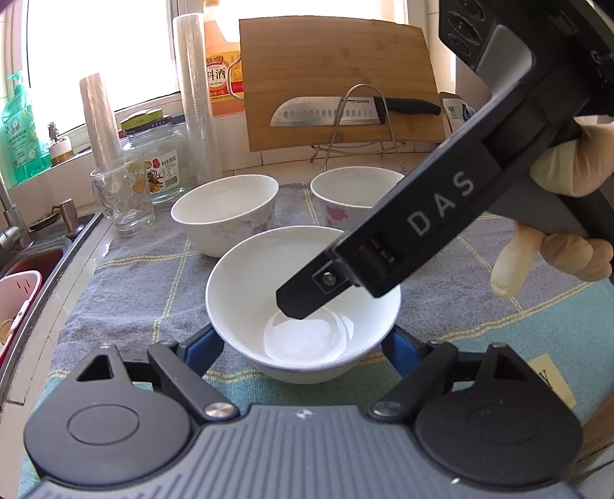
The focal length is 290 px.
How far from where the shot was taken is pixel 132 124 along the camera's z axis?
0.339m

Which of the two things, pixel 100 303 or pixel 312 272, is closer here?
pixel 312 272

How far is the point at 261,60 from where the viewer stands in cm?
38.0

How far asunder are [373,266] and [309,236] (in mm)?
110

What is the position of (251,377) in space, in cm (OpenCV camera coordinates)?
(-3.4, 7.8, 17.1)

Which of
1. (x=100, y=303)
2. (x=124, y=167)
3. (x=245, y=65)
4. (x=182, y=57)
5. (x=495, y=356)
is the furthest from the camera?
(x=245, y=65)

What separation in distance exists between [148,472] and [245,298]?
0.132m

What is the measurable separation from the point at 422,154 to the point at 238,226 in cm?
49.6

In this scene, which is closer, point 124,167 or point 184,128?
point 124,167

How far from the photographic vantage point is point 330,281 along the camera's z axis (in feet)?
0.332

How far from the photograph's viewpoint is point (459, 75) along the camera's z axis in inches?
18.66

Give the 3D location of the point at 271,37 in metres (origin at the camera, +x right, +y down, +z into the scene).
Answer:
(-0.055, -0.367, 0.372)

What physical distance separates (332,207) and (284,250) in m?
0.084

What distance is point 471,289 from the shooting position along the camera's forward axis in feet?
0.730

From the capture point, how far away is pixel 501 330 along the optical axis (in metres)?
0.182

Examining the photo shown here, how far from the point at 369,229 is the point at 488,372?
0.058m

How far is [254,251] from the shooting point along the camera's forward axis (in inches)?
7.13

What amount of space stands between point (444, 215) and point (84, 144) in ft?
2.496

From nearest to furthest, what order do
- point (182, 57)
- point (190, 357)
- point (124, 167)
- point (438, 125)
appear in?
point (190, 357) → point (124, 167) → point (182, 57) → point (438, 125)

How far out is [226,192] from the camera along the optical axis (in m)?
0.315

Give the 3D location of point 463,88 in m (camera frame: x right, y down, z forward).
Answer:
(0.364, -0.383, 0.494)

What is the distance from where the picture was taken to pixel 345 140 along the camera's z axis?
433 mm

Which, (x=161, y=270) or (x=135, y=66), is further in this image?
(x=135, y=66)
